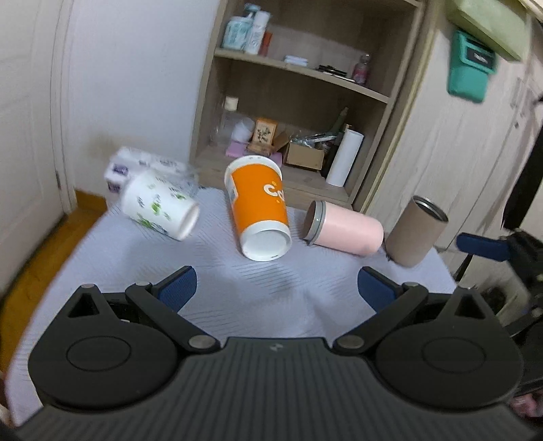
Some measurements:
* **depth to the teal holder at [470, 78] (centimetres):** 42
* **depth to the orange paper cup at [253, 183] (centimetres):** 33
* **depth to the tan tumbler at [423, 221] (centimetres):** 33
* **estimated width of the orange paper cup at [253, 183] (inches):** 3
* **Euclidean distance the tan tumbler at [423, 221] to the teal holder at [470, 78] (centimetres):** 44
